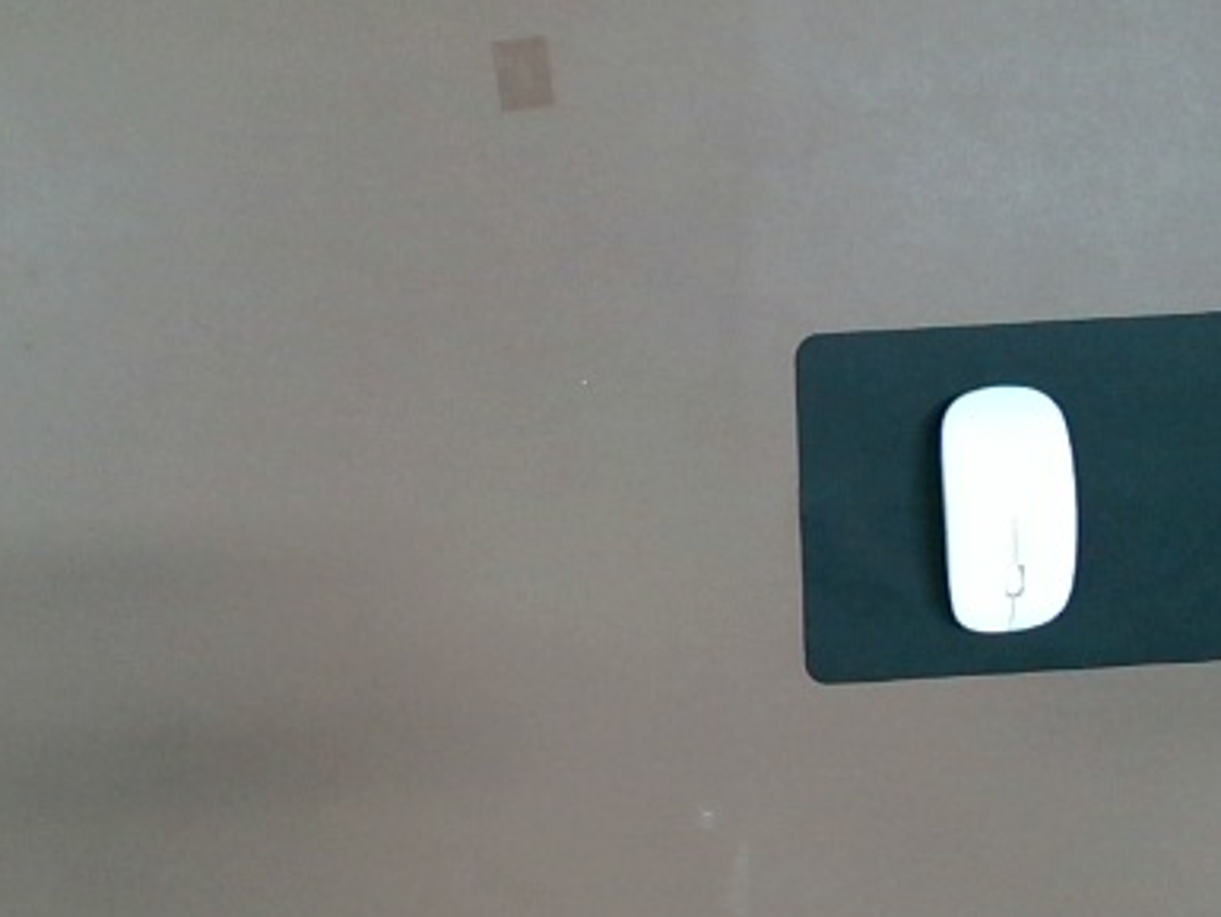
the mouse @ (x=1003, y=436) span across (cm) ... 6.0
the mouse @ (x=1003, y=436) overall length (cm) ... 11.1
